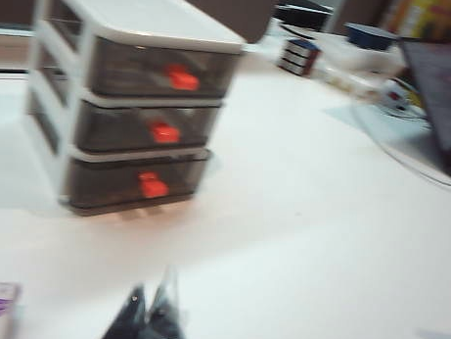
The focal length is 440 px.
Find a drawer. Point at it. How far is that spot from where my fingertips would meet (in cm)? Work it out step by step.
Where the fingertips would meet: pixel (149, 302), depth ≈ 9.5 cm
Drawer: pixel (124, 70), depth ≈ 32.1 cm
Forward = object depth - fingertip depth = 32.1 - 9.5 = 22.6 cm
Right of the fingertips ≈ -4.0 cm
Down from the fingertips ≈ -7.7 cm
Distance = sqrt(forward^2 + right^2 + down^2) = sqrt(22.6^2 + (-4.0)^2 + (-7.7)^2) = 24.2 cm
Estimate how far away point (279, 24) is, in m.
1.318
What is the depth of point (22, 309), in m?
0.273
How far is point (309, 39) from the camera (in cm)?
101.8
